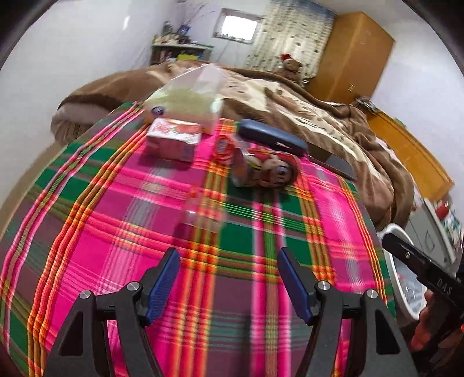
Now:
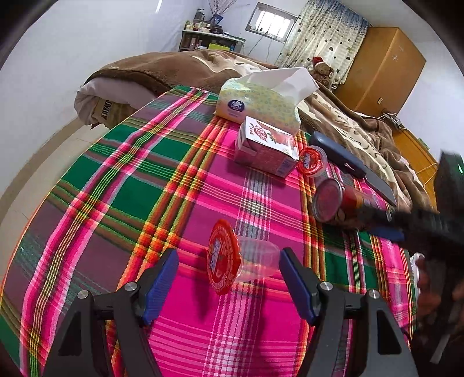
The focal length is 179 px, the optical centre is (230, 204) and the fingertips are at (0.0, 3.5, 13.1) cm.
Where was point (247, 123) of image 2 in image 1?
[155, 123]
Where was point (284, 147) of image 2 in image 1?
[186, 135]
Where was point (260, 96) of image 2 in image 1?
[177, 98]
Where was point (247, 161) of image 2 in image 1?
[155, 153]
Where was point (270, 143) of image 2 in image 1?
[170, 135]
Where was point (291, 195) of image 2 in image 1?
[194, 175]
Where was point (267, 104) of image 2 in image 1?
[183, 104]
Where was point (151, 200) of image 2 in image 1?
[81, 189]
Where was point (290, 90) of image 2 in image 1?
[205, 86]
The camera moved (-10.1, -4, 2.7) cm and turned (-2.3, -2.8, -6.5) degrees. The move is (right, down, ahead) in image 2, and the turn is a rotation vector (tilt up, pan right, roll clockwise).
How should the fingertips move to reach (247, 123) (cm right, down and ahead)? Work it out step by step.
In image 1: (155, 123)
Lens distortion: too large to triangulate
Depth by eye ≈ 18.8 cm
Right of the camera ≈ 2.0 cm
Down from the camera ≈ -9.2 cm
Offset = (right, down, depth) - fingertips = (2.0, -9.2, 18.8) - (0.0, 3.5, 13.1) = (2.0, -12.7, 5.7) cm
Would the fingertips close on that exact spot? no
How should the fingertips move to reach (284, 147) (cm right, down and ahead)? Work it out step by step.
In image 1: (186, 135)
Lens distortion: too large to triangulate
Depth by eye ≈ 19.8 cm
Right of the camera ≈ 6.5 cm
Down from the camera ≈ -6.8 cm
Offset = (right, down, depth) - fingertips = (6.5, -6.8, 19.8) - (0.0, 3.5, 13.1) = (6.5, -10.3, 6.7) cm
Would the fingertips close on that exact spot? no
